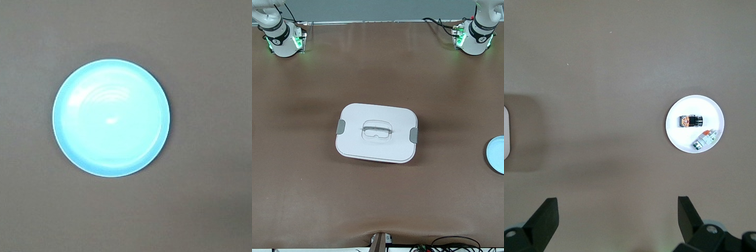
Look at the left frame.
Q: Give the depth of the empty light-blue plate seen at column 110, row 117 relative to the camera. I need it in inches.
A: 24.1 inches.
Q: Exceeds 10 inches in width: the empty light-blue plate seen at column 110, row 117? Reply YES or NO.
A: NO.
